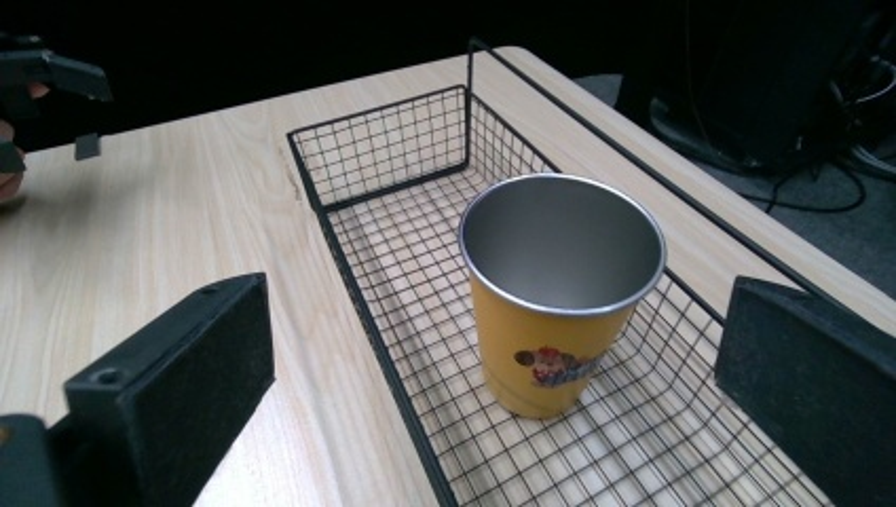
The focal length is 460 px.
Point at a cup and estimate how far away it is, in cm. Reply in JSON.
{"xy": [561, 241], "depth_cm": 24.7}
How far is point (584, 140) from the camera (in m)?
0.45
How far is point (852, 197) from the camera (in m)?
1.37
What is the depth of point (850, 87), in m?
1.33
